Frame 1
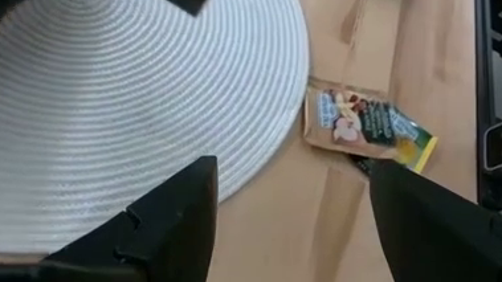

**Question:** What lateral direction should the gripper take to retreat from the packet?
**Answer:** left

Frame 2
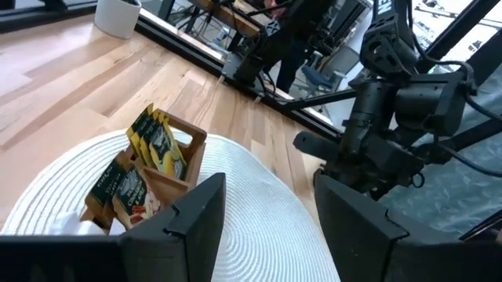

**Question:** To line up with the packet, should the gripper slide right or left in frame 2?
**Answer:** left

